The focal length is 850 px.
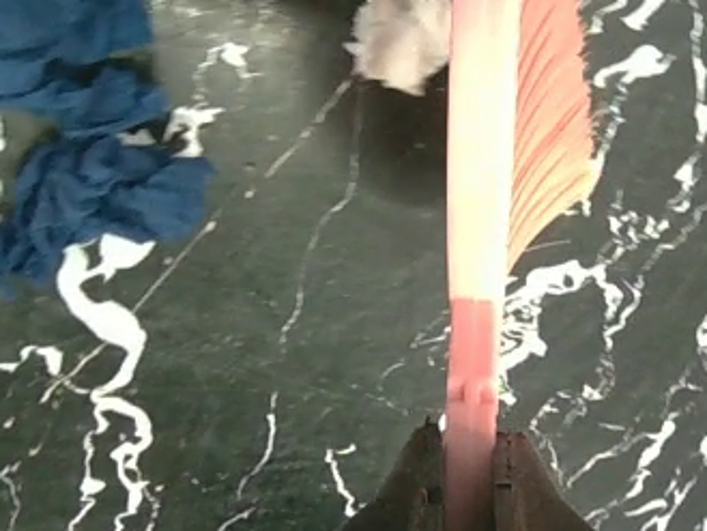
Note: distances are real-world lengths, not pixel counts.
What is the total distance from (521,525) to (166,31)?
150 mm

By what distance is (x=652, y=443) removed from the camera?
0.361 metres

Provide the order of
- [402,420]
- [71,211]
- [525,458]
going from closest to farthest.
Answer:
1. [525,458]
2. [71,211]
3. [402,420]

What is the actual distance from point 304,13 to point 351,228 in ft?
0.213

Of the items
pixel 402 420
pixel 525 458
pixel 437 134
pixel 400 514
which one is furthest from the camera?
pixel 402 420

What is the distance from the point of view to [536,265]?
27.6 centimetres

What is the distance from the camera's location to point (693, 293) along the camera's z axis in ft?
1.002

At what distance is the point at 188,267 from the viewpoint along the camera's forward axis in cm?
24.3

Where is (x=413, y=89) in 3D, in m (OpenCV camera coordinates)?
(0.016, -0.046, 0.226)

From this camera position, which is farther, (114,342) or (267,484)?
(267,484)

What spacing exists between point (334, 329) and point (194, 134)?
0.081 meters

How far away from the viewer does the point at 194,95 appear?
0.701ft

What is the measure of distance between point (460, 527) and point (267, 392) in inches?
7.45

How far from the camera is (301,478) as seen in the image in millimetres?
313

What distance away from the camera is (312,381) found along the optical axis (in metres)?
0.283

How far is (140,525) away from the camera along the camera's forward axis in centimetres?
30.5

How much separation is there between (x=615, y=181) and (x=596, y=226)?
17mm

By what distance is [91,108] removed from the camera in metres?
0.203

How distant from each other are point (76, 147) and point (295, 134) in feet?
0.172

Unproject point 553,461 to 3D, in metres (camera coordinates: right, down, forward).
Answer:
(0.086, 0.084, 0.350)

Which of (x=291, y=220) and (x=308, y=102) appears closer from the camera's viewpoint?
(x=308, y=102)

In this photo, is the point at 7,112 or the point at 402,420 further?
the point at 402,420

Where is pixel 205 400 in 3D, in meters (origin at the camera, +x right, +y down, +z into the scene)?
(-0.047, 0.044, 0.277)
